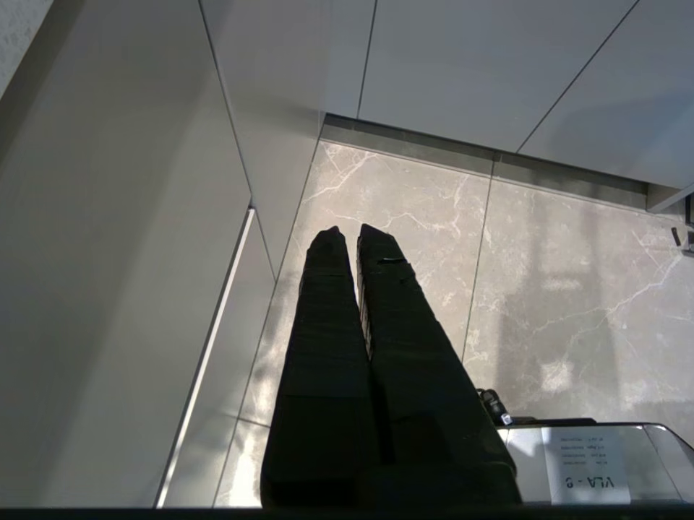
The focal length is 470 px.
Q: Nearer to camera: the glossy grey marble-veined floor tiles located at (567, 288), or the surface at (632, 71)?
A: surface at (632, 71)
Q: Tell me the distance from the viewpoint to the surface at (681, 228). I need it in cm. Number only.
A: 95.3
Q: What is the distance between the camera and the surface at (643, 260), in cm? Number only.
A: 92.4
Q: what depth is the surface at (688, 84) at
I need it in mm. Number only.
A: 679
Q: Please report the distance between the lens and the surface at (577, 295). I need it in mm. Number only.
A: 898
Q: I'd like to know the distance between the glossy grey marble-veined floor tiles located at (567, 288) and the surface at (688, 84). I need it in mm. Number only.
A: 370
